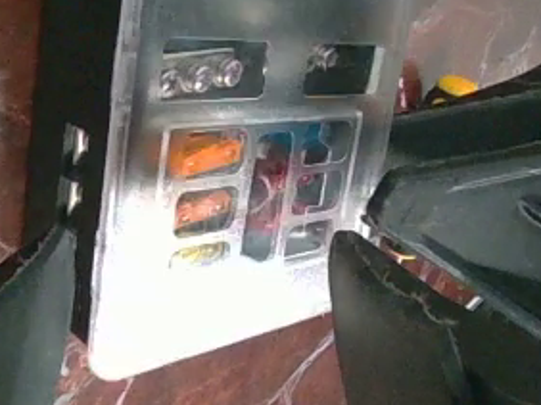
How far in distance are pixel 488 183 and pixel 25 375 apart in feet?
0.325

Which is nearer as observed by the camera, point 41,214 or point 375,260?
point 375,260

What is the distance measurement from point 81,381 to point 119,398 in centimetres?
2.3

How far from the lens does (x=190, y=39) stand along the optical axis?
0.455 ft

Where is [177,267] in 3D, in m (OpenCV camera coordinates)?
(-0.020, 0.014, 0.161)

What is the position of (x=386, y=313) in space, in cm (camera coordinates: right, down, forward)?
(1.5, 1.5, 10.4)

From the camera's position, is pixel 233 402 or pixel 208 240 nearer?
pixel 208 240

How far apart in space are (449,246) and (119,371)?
0.076m

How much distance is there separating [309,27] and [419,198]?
0.042 meters

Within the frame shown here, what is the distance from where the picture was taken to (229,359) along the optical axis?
0.931ft

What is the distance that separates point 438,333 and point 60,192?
92 mm

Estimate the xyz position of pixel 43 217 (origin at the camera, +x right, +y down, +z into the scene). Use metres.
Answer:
(-0.051, 0.003, 0.166)

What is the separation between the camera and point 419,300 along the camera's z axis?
10.6 cm

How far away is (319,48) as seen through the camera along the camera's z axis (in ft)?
0.531

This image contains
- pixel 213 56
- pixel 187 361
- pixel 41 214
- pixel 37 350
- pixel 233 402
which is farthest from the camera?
pixel 233 402

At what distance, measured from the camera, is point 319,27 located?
159 mm

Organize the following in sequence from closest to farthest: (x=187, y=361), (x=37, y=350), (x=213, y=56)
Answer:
(x=37, y=350) < (x=213, y=56) < (x=187, y=361)

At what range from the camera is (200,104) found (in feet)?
0.481

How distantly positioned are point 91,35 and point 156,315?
62 mm

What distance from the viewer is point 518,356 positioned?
87mm

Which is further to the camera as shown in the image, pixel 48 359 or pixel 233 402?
pixel 233 402

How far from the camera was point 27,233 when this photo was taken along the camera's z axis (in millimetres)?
174

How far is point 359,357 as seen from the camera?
12.3 cm
